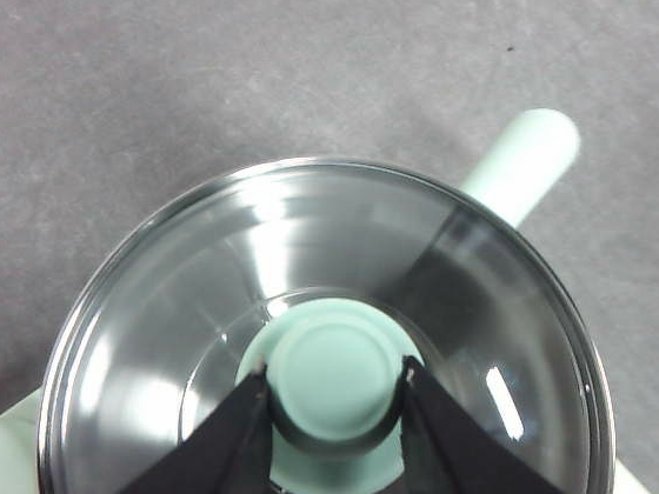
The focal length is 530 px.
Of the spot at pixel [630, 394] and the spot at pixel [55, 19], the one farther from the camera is the spot at pixel [55, 19].
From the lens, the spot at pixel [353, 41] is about 403mm away.
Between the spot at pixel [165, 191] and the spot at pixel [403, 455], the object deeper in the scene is the spot at pixel [165, 191].
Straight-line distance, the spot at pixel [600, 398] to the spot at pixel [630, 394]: 183mm.
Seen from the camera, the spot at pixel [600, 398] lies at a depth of 153mm.
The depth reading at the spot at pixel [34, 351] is 305mm.
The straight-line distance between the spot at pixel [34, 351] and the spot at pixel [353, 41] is 298mm.
